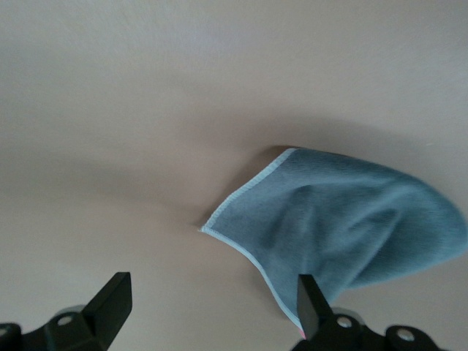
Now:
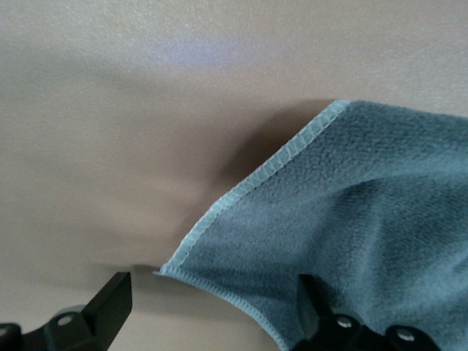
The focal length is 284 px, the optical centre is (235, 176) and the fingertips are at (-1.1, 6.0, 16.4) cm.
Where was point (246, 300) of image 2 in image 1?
[244, 248]
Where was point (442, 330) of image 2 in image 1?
[345, 262]
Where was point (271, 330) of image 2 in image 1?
[257, 264]
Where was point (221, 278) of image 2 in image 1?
[231, 235]
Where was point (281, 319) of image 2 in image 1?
[262, 257]
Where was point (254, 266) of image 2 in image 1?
[249, 229]
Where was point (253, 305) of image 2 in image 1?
[248, 250]
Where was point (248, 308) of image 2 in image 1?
[245, 252]
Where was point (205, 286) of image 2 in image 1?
[224, 239]
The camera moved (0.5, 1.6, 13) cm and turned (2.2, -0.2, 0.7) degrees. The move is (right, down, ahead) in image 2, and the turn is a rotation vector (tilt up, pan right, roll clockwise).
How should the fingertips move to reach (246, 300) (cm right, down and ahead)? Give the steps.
Match in image 1: (244, 248)
Lens distortion: small
Corrected for the turn = (244, 248) rotated by (-2.2, 0.2, -0.7) degrees = (246, 260)
Disparity in y = 260 - 300 = -40 px
Pixels from centre = 260 - 176 = 84 px
Depth = (focal length * move down - pixels from centre * move ahead) / disparity = (284 * 1.6 - 84 * 13) / (-40) = (454.4 - 1092) / (-40) = -637.6 / (-40) = 15.9 cm
Right of the camera = (x - centre x) * depth / focal length = (246 - 235) * 15.9 / 284 = 0.6 cm
Down from the camera = (y - centre y) * depth / focal length = (300 - 176) * 15.9 / 284 = 6.9 cm
From the fingertips = (right, down, depth) - fingertips = (0.6, 6.9, 15.9) - (-1.1, 6.0, 16.4) = (1.7, 0.9, -0.5) cm
Is that point where the fingertips would close? yes
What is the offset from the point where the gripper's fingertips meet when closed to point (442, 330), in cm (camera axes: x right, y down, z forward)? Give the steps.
Match in image 1: (345, 262)
Lens distortion: small
Corrected for the turn = (345, 262) rotated by (-2.2, 0.2, -0.7) degrees = (349, 273)
Disparity in x = 349 - 442 = -93 px
Pixels from centre = 349 - 235 = 114 px
Depth = (focal length * move right - pixels from centre * move ahead) / disparity = (284 * 0.5 - 114 * 13) / (-93) = (142 - 1482) / (-93) = -1340 / (-93) = 14.4 cm
Right of the camera = (x - centre x) * depth / focal length = (442 - 235) * 14.4 / 284 = 10.5 cm
Down from the camera = (y - centre y) * depth / focal length = (330 - 176) * 14.4 / 284 = 7.8 cm
From the fingertips = (right, down, depth) - fingertips = (10.5, 7.8, 14.4) - (-1.1, 6.0, 16.4) = (11.6, 1.8, -2.0) cm
Is that point where the fingertips would close? no
